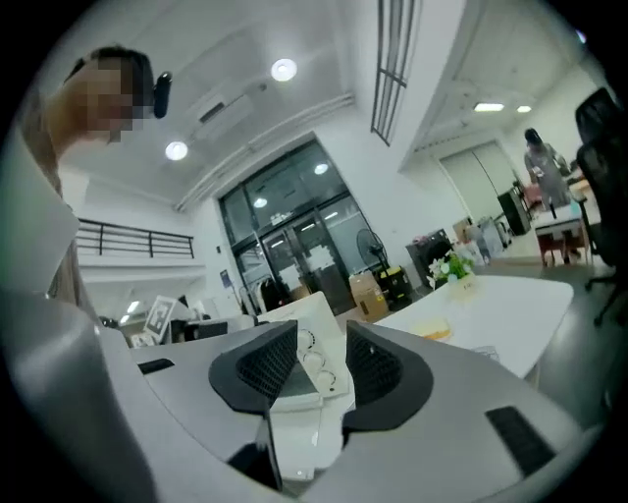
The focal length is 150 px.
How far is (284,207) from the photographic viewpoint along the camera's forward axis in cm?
348.8

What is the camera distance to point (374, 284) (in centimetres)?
250.1

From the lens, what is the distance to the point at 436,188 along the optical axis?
2.661 metres

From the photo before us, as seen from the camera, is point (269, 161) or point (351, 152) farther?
point (269, 161)

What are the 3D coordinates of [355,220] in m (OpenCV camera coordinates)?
(0.732, -0.674, 3.186)

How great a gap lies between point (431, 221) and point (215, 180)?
5491 millimetres

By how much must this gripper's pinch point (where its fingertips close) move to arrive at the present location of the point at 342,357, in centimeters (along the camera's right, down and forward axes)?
(6.8, 26.3, 28.0)

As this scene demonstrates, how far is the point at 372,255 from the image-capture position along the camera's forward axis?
2.993 metres

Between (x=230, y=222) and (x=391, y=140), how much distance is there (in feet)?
14.890

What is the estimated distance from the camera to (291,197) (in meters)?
3.476

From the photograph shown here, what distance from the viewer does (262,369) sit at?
66 millimetres

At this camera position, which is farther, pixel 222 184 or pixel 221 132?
pixel 222 184

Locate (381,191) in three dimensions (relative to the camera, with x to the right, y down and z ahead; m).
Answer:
(1.240, -1.270, 2.895)

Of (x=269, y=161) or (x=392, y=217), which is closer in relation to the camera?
(x=392, y=217)

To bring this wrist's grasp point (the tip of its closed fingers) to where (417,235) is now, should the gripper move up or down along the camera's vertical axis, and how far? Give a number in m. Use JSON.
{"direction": "up", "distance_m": 0.373}

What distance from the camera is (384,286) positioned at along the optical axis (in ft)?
8.570

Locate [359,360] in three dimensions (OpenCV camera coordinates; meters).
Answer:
(0.025, 0.073, 0.085)

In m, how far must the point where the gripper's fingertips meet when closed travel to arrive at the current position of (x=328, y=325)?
0.349

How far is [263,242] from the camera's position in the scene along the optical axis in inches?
139.05

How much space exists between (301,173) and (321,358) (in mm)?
3923

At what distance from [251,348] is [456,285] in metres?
0.689

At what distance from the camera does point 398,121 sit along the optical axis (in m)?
1.935

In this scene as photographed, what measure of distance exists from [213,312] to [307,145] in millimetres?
4988

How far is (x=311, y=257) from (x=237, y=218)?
2363 mm

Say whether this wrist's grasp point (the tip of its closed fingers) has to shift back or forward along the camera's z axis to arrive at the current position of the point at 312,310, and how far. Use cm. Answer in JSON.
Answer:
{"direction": "forward", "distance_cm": 25.1}
